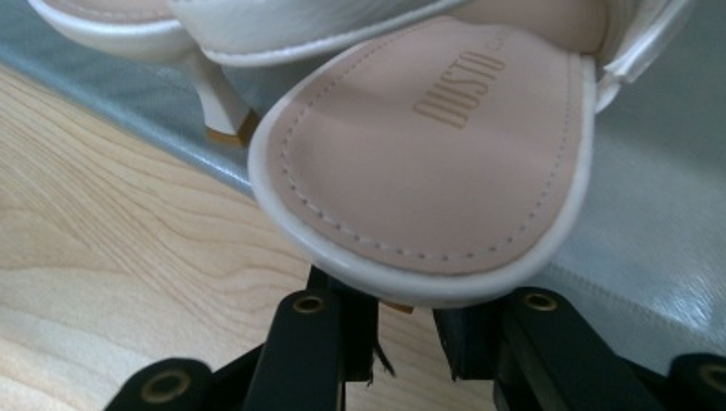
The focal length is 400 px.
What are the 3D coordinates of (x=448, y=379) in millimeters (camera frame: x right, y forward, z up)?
(28, 126, -56)

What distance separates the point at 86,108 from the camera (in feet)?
0.57

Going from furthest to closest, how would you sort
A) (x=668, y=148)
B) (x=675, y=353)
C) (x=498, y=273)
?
(x=668, y=148)
(x=675, y=353)
(x=498, y=273)

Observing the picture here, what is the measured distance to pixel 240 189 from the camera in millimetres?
154

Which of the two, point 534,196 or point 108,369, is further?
point 108,369

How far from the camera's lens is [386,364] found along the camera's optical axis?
0.421 ft

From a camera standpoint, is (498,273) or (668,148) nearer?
(498,273)

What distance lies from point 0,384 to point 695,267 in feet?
0.78

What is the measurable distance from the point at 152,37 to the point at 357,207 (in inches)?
2.32

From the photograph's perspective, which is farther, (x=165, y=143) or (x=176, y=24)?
(x=165, y=143)

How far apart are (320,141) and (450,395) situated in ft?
0.30

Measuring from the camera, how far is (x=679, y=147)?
148 mm

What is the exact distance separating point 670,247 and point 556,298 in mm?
93

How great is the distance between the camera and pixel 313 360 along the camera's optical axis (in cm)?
5.8

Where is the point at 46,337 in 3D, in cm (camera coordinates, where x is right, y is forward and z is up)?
(-11.1, 14.0, -4.6)

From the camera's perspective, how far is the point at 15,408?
13.2 cm

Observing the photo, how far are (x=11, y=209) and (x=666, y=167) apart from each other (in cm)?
25.3

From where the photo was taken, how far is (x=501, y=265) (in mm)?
69

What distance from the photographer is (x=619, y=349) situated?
0.406ft

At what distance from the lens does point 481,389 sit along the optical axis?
0.12m

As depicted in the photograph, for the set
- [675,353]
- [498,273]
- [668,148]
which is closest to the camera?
[498,273]

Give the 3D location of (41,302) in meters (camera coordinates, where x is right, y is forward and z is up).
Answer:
(-0.117, 0.144, -0.035)
